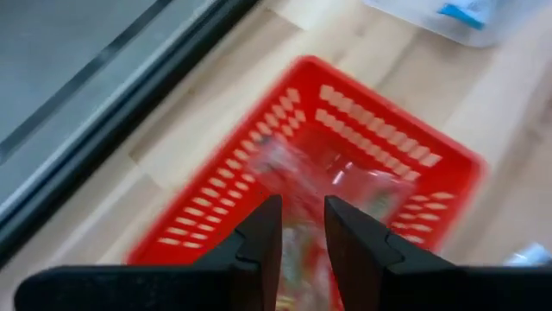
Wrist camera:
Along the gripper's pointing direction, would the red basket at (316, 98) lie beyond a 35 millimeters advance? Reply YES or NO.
YES
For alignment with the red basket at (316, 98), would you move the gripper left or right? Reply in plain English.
In the photo, the red basket at (316, 98) is found to the right of the gripper.
